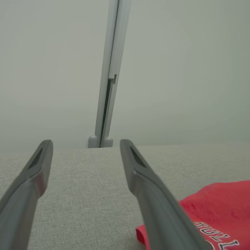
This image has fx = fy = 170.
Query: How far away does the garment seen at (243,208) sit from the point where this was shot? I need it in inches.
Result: 9.6
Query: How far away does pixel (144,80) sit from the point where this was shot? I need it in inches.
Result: 27.9
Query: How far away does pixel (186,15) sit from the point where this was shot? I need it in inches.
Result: 26.1
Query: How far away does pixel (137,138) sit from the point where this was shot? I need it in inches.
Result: 32.3
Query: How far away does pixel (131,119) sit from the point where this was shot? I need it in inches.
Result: 30.2
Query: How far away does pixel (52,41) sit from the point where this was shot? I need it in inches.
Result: 21.0
